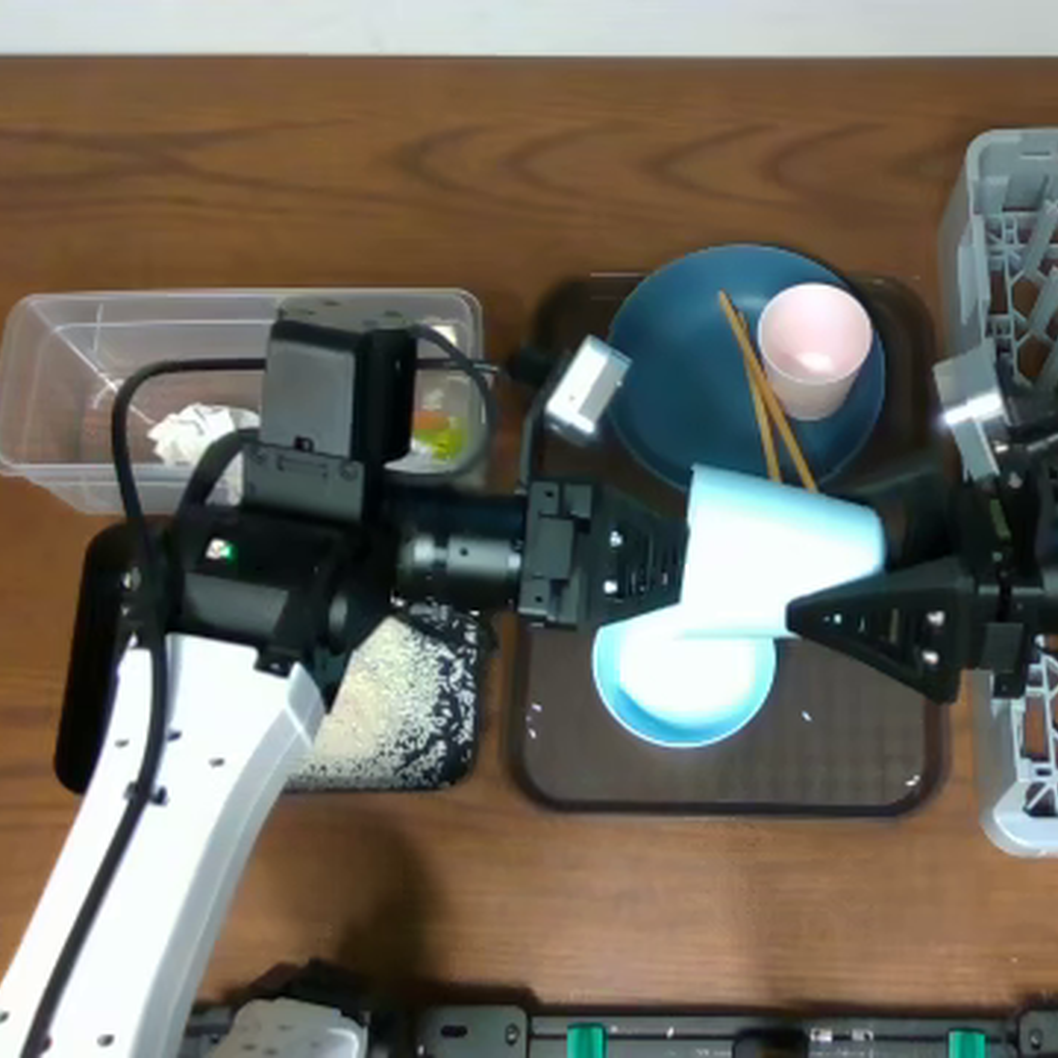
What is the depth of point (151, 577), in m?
0.49
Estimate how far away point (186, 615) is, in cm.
48.6
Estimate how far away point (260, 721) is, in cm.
47.0
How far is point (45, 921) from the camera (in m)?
0.43
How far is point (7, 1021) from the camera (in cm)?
41.4
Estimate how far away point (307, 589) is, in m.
0.49
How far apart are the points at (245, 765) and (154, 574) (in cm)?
8.3
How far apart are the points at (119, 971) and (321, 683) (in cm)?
12.6
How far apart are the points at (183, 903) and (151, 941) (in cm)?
1.6
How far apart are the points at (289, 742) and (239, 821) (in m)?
0.03
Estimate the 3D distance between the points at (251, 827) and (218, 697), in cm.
5.0
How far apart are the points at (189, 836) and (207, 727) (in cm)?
3.8
